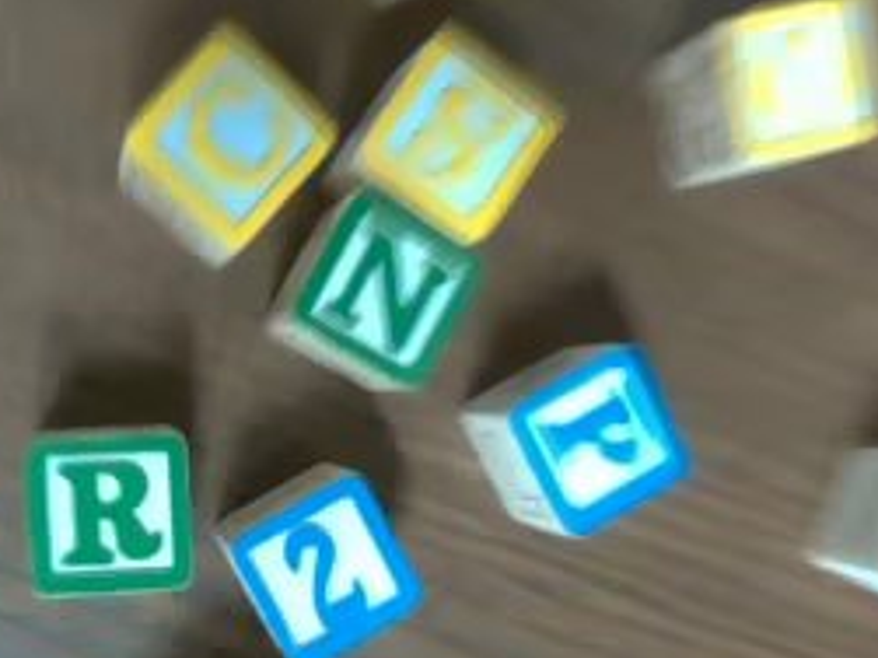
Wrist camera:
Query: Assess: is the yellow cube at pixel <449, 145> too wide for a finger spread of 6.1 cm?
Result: No
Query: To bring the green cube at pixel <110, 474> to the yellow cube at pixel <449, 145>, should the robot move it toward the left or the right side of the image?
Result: Right
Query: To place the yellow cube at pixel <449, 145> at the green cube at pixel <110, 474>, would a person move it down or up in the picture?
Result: Down
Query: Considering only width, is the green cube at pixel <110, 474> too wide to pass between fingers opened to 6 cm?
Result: No
